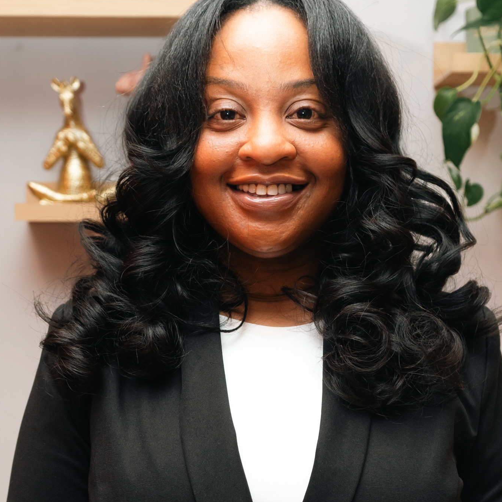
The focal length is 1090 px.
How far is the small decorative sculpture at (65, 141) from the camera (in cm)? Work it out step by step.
Edge pixels: (76, 77), (58, 202)
True size ≈ 18.9 cm
Apparent size = √((76 − 58)² + (202 − 77)²) = 126 px
Distance = focal length × true size ÷ apparent size = 1090 × 18.9 ÷ 126 = 163.5 cm
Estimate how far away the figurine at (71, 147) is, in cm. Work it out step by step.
Edge pixels: (63, 80), (68, 202)
True size ≈ 18.2 cm
Apparent size = √((68 − 63)² + (202 − 80)²) = 122 px
Distance = focal length × true size ÷ apparent size = 1090 × 18.2 ÷ 122 = 162.6 cm
